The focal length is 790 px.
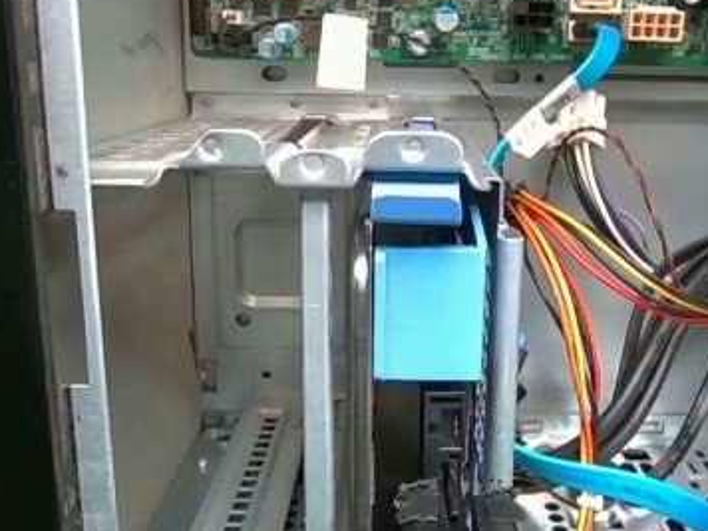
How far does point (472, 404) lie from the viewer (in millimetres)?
163

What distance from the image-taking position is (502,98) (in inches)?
11.23

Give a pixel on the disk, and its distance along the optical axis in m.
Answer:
(424, 313), 0.152 m

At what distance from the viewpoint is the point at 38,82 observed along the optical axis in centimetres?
13.4

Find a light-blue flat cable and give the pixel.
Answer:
[659, 498]

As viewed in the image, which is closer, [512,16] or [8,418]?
[8,418]

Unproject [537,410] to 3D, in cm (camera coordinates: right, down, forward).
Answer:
(7.5, 5.9, 31.9)

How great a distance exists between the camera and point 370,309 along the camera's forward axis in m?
0.155

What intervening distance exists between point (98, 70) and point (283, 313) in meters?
0.141

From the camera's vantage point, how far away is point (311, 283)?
15.5 cm

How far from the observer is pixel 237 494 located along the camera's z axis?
0.842ft

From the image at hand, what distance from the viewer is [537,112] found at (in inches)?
8.99

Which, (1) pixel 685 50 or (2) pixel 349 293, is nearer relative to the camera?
(2) pixel 349 293

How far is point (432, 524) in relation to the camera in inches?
5.85

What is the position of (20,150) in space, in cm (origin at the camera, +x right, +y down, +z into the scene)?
(-5.4, -1.9, 13.1)

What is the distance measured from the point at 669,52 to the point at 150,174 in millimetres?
202

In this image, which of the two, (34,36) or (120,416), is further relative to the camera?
(120,416)

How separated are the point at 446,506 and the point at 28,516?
0.080 m

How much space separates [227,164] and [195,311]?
0.597 feet
